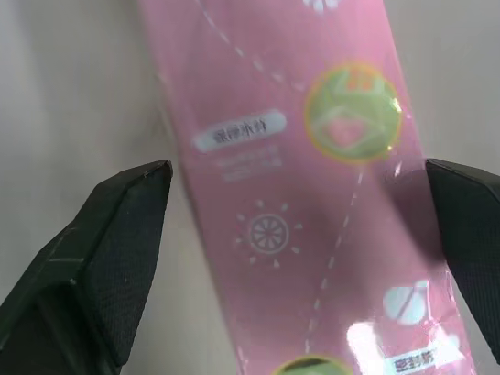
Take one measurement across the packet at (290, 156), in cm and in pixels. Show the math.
True size ≈ 5.9 cm
Opposite edges: (184, 184), (415, 125)
Apparent size = √((415 − 184)² + (184 − 125)²) = 238 px
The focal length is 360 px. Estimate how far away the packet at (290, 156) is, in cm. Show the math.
Distance = focal length × true size ÷ apparent size = 360 × 5.9 ÷ 238 = 8.9 cm
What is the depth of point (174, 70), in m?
0.087
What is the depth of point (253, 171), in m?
0.087
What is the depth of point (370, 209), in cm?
8.8
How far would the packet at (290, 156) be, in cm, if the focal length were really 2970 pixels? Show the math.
Distance = focal length × true size ÷ apparent size = 2970 × 5.9 ÷ 238 = 73.6 cm
